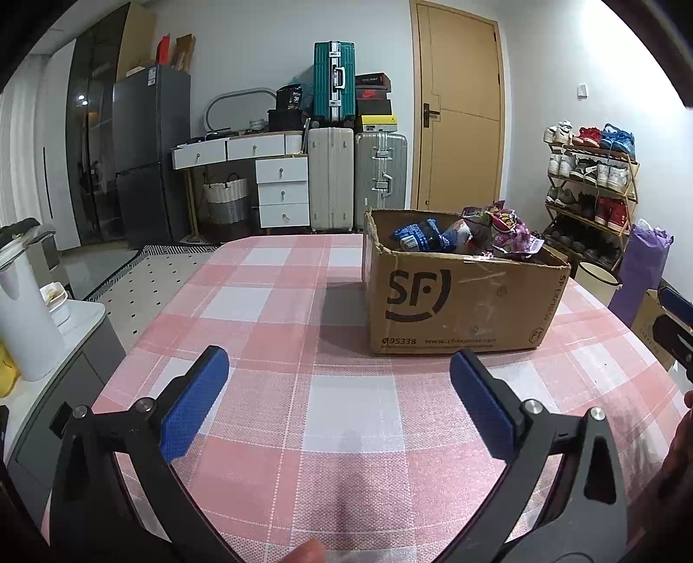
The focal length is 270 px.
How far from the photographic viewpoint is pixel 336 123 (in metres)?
2.110

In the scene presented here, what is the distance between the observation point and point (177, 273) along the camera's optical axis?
5.894 ft

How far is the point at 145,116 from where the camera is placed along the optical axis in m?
1.474

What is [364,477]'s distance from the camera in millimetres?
172

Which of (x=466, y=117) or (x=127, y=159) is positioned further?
(x=466, y=117)

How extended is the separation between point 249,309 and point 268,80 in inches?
101.42

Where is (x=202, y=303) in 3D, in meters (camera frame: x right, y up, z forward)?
(-0.219, -0.047, 0.384)

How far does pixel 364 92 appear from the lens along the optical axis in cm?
209.5

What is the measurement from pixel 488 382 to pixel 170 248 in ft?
8.284

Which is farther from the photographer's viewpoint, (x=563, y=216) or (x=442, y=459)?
(x=563, y=216)

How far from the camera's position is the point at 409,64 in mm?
2217

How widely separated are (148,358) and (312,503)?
10.24 inches

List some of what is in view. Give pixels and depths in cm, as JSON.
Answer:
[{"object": "pink checked tablecloth", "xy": [346, 412], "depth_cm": 23.1}]

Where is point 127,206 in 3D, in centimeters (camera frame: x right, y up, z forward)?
(-193.9, 61.5, 180.1)

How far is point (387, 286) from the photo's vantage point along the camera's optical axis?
0.796ft

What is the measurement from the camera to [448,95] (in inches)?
94.08

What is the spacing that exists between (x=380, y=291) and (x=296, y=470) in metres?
0.178
